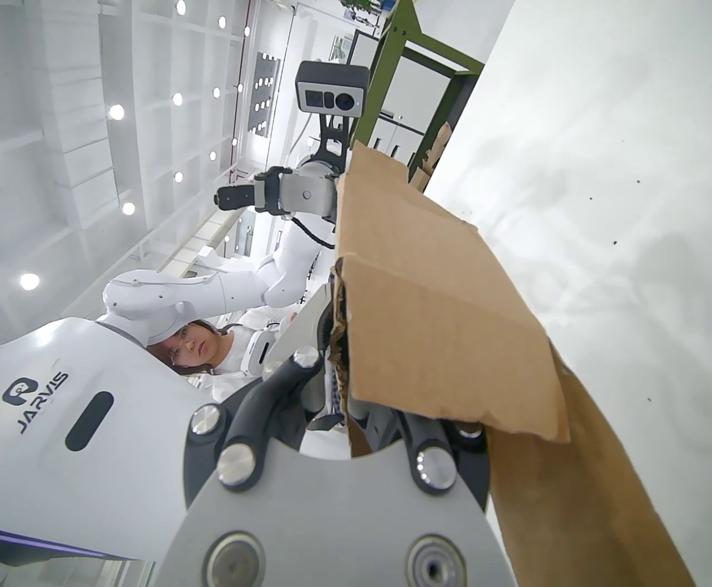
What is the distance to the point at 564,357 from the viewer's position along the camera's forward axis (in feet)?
0.76

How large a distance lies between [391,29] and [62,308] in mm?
4972

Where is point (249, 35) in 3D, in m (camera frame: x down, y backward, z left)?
(-5.248, -5.242, 2.073)

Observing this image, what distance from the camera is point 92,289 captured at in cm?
371.4

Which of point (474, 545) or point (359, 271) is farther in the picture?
point (359, 271)

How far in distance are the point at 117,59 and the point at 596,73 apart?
521.9cm

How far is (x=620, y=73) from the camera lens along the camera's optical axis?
21.7 cm

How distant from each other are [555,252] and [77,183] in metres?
4.96

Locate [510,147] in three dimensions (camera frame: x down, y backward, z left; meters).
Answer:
(-0.189, -0.353, -0.225)

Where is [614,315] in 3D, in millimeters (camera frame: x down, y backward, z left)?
(25, -198, -213)

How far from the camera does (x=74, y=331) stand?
0.35m

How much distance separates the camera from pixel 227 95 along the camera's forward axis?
5.39 meters

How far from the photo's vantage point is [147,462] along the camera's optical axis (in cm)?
31.3

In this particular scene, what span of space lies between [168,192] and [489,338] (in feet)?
19.61

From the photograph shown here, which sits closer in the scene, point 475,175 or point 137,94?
point 475,175

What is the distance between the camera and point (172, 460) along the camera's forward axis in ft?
1.09

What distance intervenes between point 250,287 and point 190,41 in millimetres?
5856

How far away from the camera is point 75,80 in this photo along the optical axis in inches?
110.90

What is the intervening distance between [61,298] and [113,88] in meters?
2.96

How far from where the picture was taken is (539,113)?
31.2 cm

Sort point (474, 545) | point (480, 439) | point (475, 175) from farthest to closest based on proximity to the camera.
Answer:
point (475, 175)
point (480, 439)
point (474, 545)

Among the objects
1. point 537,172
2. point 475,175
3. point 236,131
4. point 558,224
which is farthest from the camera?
point 236,131
